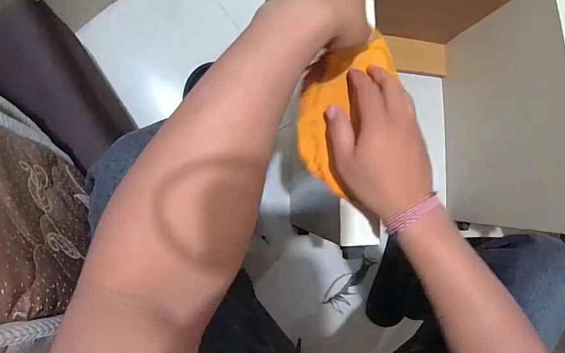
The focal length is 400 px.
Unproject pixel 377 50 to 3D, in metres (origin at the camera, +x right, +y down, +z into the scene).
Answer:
(0.103, -0.144, 0.420)

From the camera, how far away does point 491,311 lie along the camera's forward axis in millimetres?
292

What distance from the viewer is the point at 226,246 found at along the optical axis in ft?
0.78

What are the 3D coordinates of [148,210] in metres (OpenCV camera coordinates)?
(-0.076, 0.018, 0.214)

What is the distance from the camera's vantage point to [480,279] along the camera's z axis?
30.7 centimetres

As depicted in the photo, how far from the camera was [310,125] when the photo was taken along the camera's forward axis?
413 mm

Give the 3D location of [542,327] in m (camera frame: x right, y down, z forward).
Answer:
(0.281, 0.157, 0.337)

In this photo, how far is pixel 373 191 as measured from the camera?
339 millimetres

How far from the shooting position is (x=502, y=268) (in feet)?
1.23

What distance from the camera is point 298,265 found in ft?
2.65

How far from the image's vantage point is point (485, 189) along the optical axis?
0.69m

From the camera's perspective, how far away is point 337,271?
80.0 cm
